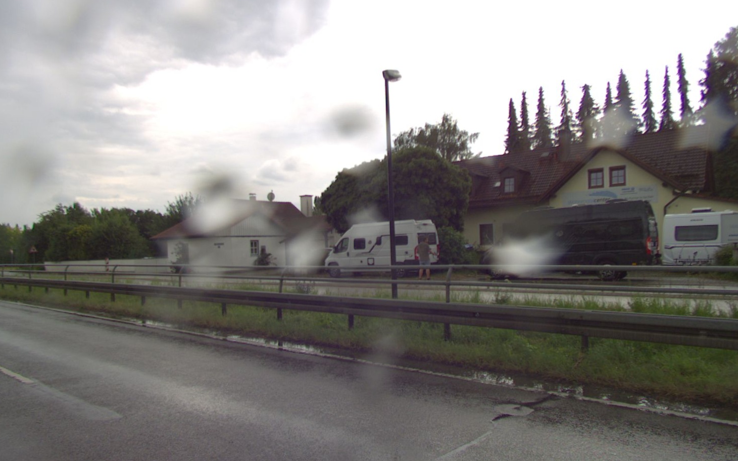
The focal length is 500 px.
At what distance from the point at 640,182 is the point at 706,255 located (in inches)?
343

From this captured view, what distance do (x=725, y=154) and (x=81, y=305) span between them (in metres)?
44.2

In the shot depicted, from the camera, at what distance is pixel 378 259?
937 inches

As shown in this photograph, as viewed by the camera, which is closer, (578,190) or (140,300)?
(140,300)

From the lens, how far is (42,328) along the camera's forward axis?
1070cm

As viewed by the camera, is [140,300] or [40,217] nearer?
[140,300]

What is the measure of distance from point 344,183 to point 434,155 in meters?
5.28

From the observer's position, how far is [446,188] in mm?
27908

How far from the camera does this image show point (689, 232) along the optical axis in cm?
2250

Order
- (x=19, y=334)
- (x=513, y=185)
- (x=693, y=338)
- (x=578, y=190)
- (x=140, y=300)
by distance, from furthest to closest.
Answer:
(x=513, y=185) → (x=578, y=190) → (x=140, y=300) → (x=19, y=334) → (x=693, y=338)

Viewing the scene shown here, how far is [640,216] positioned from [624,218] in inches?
19.3

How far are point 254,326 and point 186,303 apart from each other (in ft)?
15.8

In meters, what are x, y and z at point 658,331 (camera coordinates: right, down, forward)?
(3.26, 1.12, 5.87)

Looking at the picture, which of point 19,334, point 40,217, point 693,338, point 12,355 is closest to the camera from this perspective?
point 693,338

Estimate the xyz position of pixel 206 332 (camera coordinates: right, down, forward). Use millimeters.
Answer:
(-3546, 2166, 10725)

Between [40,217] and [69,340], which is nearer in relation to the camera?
[69,340]

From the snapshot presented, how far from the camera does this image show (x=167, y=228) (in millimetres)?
44533

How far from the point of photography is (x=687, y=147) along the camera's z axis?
3068 centimetres

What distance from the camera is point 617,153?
1185 inches

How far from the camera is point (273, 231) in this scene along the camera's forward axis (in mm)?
40259

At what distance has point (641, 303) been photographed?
8739mm

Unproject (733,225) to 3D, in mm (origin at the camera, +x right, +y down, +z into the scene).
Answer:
(12823, -135, 18655)

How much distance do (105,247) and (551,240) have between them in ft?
121
